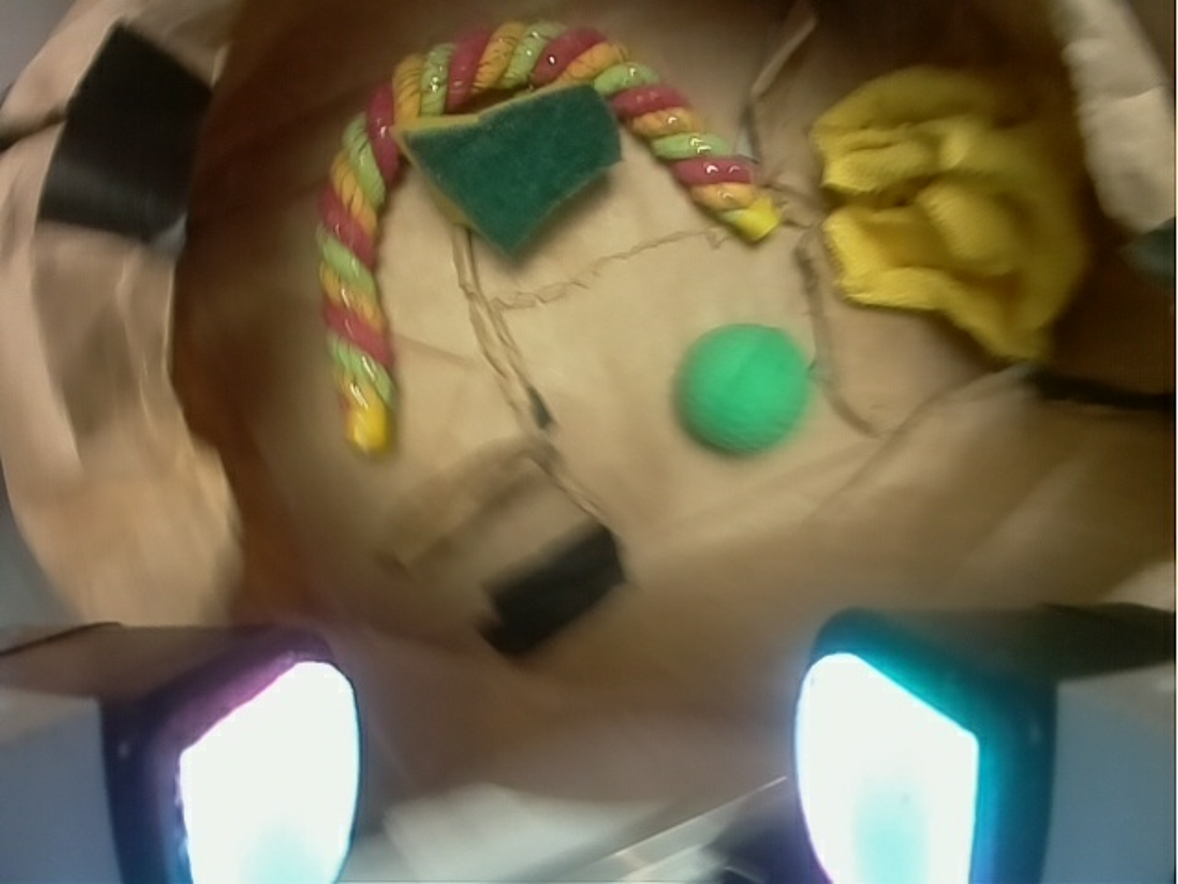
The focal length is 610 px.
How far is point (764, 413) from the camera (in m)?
0.18
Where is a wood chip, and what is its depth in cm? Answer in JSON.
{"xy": [459, 511], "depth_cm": 18.6}
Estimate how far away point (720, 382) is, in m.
0.18
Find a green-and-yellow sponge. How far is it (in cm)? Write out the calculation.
Pixel: (518, 166)
Opposite edges: (449, 202), (580, 84)
Size in pixels = sqrt((580 - 449)^2 + (202 - 84)^2) = 176 px
Physical size ≈ 5.1 cm
Distance = focal length * physical size / size in pixels = 610 * 5.1 / 176 = 17.7 cm
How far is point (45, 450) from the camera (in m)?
0.10
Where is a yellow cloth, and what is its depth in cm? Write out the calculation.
Pixel: (958, 231)
Opposite edges: (906, 310), (995, 80)
Size in pixels = sqrt((995 - 906)^2 + (310 - 80)^2) = 247 px
Physical size ≈ 7.1 cm
Distance = focal length * physical size / size in pixels = 610 * 7.1 / 247 = 17.5 cm
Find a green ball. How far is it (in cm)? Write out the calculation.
Pixel: (742, 387)
Opposite edges: (674, 390), (812, 390)
Size in pixels = 812 - 674 = 138 px
Physical size ≈ 4.1 cm
Distance = focal length * physical size / size in pixels = 610 * 4.1 / 138 = 18.1 cm
